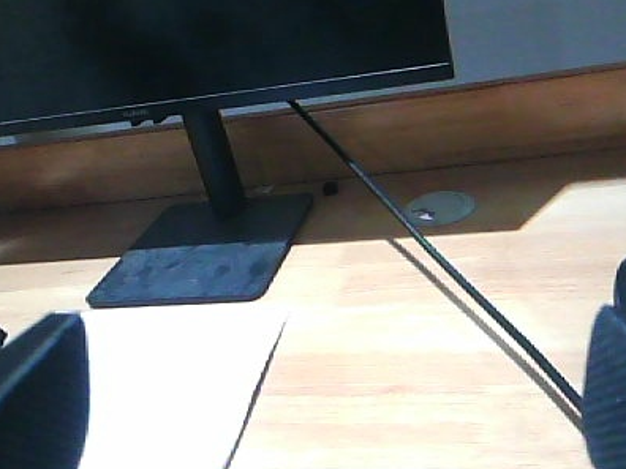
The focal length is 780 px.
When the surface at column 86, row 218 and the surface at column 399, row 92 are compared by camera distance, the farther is the surface at column 86, row 218.
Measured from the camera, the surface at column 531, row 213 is 27 inches away.
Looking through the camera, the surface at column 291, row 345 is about 23 inches away.
